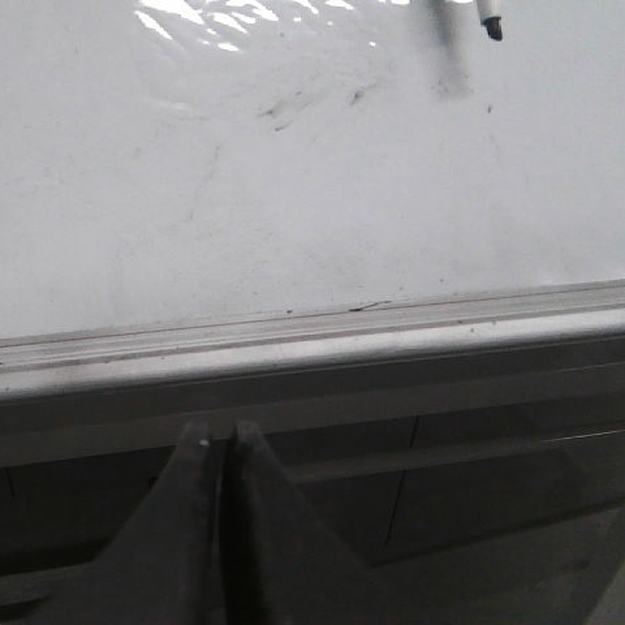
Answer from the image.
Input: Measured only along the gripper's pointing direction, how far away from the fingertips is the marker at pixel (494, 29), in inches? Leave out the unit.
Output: 5.9
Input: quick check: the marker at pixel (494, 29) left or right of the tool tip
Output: right
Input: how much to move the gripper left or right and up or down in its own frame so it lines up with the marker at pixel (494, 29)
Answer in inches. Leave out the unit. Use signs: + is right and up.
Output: 3.9, 3.0
